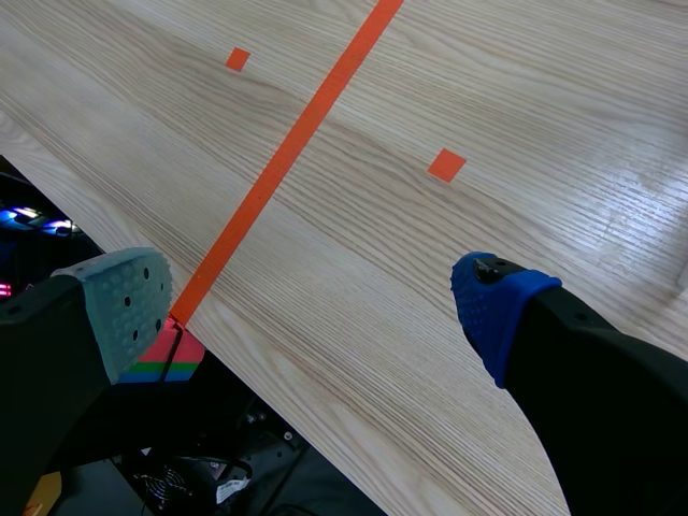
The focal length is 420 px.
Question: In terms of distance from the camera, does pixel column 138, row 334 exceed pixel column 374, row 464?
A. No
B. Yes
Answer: A

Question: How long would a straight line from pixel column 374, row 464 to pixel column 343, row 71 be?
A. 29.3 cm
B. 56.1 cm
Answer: A

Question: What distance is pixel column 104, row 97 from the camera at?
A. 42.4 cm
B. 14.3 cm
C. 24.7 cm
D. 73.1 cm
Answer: A

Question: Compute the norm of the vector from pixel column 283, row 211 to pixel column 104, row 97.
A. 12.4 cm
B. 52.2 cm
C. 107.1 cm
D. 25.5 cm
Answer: D

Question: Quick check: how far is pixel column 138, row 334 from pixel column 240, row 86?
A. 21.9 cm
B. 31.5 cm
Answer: B

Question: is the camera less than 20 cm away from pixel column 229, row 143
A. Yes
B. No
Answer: B

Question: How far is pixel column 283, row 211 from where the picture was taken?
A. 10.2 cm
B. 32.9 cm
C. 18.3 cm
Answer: B

